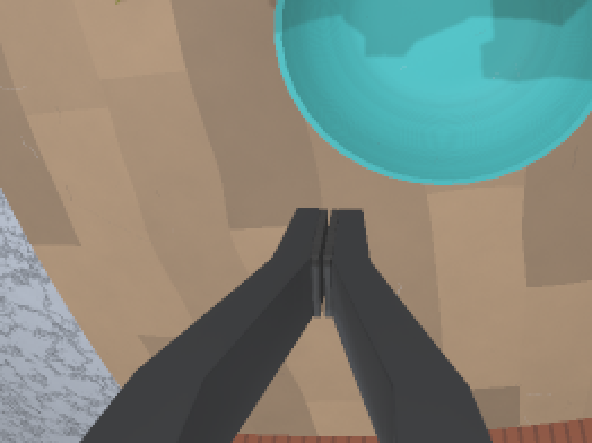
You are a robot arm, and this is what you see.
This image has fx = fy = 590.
Query: Does the bowl near 446,23 lie beyond 600 millimeters of the camera? Return a boolean.
Result: False
Query: what is distance of the surface at 321,172 to the camera
(in millimetres)
Result: 303 millimeters.
Query: Determine whether the surface at 245,220 is located at a distance greater than 770 millimeters from the camera. Return a boolean.
Result: False
Query: is the surface at 279,360 closer than 220 millimeters to the camera
Return a boolean.
Result: True
Query: Estimate the real-world distance between the surface at 556,206 and the surface at 267,68. (in millimetres)
Result: 167 millimeters.
Query: Please determine whether the surface at 556,206 is closer to the camera than the surface at 75,290. Return a boolean.
Result: True
